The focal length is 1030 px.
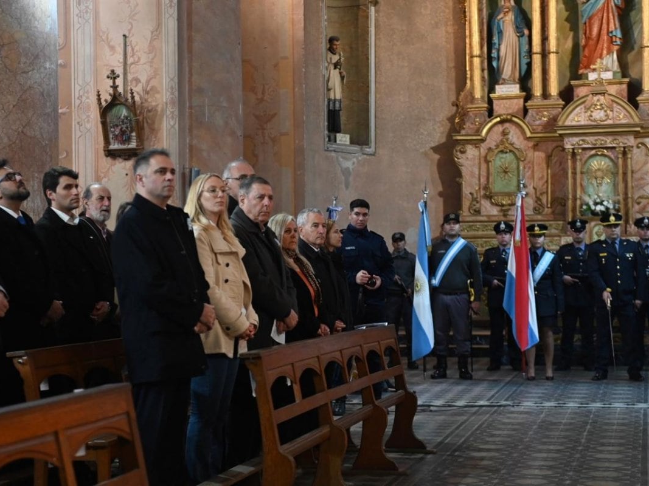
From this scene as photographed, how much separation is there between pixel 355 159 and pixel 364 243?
22.6 feet

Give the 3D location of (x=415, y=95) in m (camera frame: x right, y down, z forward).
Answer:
(1.53, -2.50, 17.43)

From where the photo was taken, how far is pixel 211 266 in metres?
5.19

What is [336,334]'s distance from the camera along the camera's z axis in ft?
19.5

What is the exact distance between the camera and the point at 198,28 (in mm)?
9927

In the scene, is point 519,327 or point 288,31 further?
point 288,31

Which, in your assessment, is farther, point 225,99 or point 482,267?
point 482,267

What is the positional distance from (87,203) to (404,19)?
37.3 ft

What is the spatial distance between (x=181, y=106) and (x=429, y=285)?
350 cm

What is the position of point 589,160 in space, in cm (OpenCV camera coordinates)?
(402, -126, 1573)

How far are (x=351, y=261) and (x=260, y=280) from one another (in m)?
4.29

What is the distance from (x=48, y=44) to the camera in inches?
248

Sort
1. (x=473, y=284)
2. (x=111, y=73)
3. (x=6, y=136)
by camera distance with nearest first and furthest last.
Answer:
(x=6, y=136), (x=111, y=73), (x=473, y=284)

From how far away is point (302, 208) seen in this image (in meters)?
14.3

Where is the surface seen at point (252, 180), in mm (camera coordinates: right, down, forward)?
(-412, -361, 5929)

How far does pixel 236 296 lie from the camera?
533cm

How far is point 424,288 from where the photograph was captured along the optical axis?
11.3 metres

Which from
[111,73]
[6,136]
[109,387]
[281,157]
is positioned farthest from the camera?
[281,157]

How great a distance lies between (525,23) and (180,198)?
860cm

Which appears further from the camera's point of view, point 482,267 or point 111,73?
point 482,267

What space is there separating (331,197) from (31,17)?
10219 mm

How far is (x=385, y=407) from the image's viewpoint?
6.52 m

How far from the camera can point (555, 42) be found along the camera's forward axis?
53.2 ft
